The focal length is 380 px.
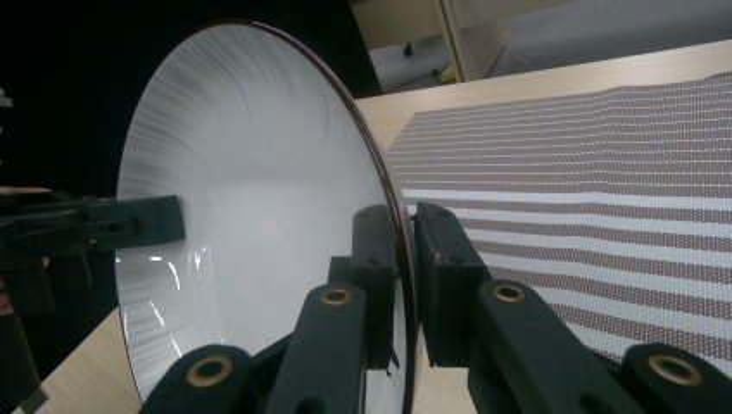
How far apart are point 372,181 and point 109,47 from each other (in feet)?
3.458

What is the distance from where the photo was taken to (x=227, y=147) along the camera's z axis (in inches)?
6.90

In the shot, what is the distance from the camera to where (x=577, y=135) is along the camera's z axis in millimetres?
340

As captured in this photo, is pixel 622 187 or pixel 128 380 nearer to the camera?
pixel 622 187

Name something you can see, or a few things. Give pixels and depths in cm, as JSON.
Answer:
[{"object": "plate", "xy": [249, 199], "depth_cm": 17.8}]

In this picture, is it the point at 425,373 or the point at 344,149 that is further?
the point at 425,373

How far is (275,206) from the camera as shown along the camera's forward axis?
0.558 feet

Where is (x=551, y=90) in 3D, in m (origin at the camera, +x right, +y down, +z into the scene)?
(0.206, -0.129, 0.413)

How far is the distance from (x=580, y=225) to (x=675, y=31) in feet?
5.996

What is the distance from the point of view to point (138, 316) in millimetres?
196

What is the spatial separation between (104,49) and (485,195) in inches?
38.61

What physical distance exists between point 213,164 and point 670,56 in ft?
1.446

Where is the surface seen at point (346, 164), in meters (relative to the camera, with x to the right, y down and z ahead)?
(-0.007, -0.014, 0.127)

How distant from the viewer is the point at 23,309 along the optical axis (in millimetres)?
183

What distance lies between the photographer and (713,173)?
0.255m

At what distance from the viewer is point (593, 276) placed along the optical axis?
23.6 cm

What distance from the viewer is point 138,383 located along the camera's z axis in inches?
7.31

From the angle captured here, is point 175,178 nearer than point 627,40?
Yes
